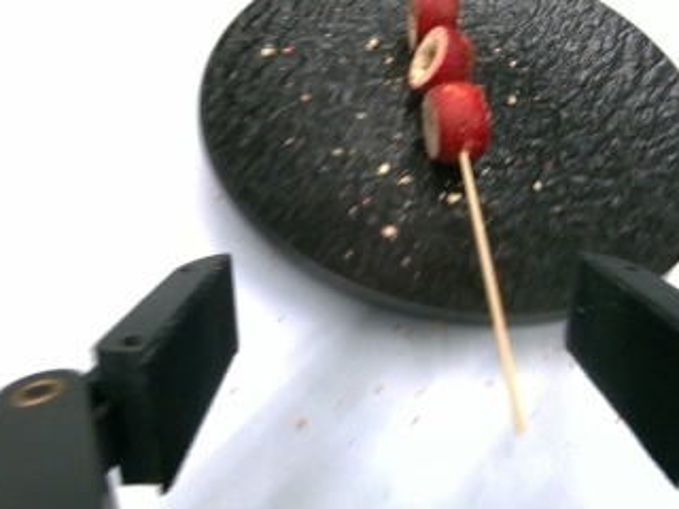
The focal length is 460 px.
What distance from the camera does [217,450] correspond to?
0.140 metres

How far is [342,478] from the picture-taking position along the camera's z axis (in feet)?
0.447

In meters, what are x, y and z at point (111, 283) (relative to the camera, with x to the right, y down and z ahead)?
(-0.081, 0.010, 0.166)

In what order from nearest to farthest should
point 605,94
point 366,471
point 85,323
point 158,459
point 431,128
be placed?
point 158,459, point 366,471, point 85,323, point 431,128, point 605,94

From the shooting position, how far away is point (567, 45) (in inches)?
8.61

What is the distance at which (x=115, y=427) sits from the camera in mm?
67

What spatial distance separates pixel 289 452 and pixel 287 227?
0.070 metres

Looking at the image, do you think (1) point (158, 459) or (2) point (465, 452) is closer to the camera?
(1) point (158, 459)

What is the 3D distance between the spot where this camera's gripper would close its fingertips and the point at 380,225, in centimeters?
5.5

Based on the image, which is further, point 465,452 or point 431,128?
point 431,128

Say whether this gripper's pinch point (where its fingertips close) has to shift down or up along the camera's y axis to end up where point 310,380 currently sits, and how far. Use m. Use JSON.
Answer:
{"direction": "down", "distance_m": 0.034}

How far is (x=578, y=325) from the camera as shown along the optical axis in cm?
9.7

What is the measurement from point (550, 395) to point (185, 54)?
22.0cm

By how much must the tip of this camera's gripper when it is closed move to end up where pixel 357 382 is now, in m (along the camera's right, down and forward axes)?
(-0.007, 0.034, 0.037)

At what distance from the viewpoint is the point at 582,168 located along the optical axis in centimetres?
18.4

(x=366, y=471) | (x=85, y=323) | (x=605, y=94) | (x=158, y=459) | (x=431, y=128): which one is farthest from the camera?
(x=605, y=94)

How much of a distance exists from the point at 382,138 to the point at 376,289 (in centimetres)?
7.7

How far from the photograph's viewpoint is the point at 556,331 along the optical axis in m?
0.161

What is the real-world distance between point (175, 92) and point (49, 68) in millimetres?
62

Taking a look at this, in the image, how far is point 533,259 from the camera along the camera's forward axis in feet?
0.517

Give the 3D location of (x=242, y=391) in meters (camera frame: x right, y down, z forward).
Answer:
(-0.031, 0.044, 0.148)

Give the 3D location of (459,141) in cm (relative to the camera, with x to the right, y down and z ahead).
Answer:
(4.5, -4.3, 17.2)

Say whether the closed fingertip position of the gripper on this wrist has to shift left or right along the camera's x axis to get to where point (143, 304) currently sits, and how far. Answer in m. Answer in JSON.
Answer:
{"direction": "left", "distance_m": 0.046}

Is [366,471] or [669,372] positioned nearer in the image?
[669,372]

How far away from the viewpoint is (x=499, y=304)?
14.1 cm

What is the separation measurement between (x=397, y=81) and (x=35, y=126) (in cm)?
16.0

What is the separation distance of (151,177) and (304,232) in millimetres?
78
